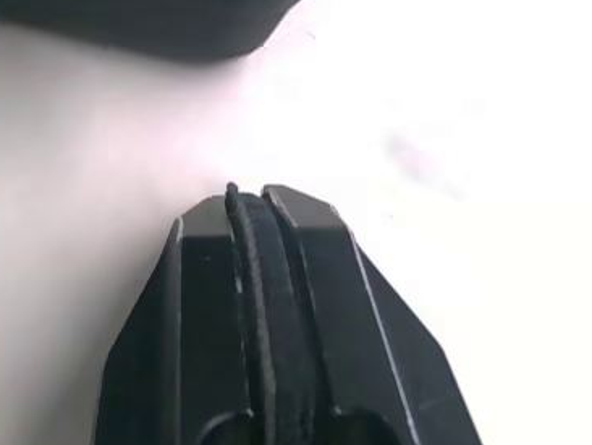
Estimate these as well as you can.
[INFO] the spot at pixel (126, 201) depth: 9 cm
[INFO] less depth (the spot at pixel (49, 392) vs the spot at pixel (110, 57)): the spot at pixel (49, 392)
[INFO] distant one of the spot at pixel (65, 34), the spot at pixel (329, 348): the spot at pixel (65, 34)
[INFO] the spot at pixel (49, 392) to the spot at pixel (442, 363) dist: 5 cm
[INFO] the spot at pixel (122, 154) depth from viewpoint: 10 cm
